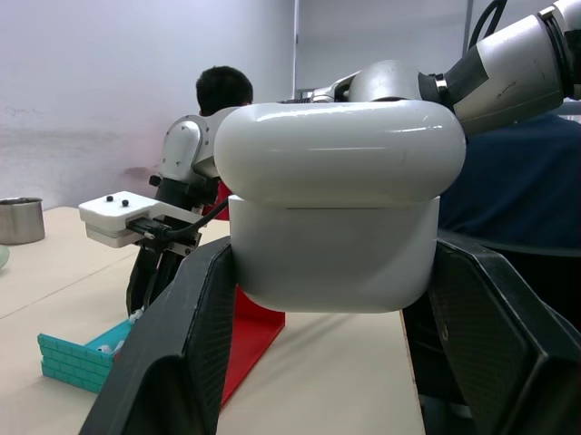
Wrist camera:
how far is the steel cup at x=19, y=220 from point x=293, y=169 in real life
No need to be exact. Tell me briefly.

About 70 cm apart.

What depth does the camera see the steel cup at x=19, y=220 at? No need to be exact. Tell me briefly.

Estimated at 59 cm.

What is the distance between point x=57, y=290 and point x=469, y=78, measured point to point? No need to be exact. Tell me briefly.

Best guess: 46 cm.

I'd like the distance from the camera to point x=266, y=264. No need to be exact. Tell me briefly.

Close to 9 cm.

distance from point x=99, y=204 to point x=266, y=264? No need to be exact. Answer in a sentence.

That's roughly 23 cm.

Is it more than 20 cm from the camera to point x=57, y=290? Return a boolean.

True

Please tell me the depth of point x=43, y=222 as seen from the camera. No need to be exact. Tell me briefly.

Depth: 63 cm.

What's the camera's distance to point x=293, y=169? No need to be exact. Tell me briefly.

Somewhere near 7 cm.

